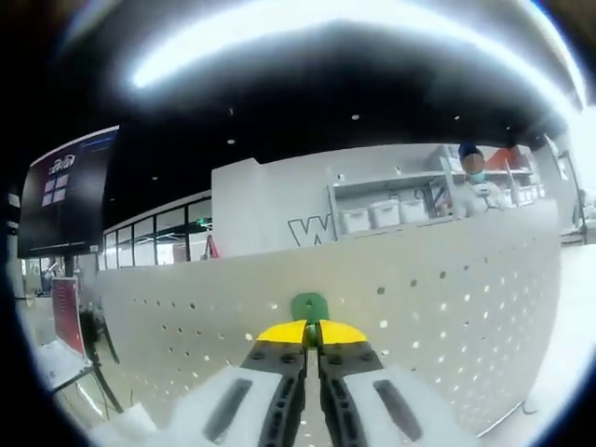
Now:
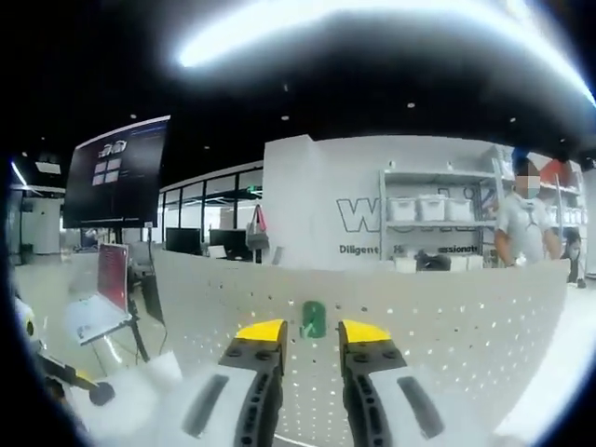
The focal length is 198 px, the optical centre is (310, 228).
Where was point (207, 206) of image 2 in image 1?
[159, 243]
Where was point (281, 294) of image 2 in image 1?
[260, 297]
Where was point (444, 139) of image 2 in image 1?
[390, 147]
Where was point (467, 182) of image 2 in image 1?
[417, 185]
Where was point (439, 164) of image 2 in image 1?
[387, 171]
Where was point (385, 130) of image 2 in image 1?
[330, 146]
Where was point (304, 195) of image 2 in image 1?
[255, 220]
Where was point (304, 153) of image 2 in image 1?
[251, 176]
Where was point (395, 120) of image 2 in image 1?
[339, 134]
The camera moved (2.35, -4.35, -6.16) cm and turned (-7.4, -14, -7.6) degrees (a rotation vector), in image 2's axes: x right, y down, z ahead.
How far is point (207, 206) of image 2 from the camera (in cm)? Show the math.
In image 1: (159, 243)
Lens distortion: too large to triangulate
Depth ≈ 427.0 cm
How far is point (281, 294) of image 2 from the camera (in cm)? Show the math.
In image 1: (260, 297)
Lens distortion: small
Corrected for the turn = (260, 297) rotated by (7.4, 14, 7.6) degrees = (304, 264)
Shift in y = 264 - 294 = -30 px
Pixels from centre = 264 - 228 = 36 px
Depth = (focal length · move down - pixels from centre · move ahead) / shift = (198 · (-4.35) - 36 · (-6.16)) / (-30) = (-861.3 - (-221.76)) / (-30) = -639.54 / (-30) = 21.3 cm
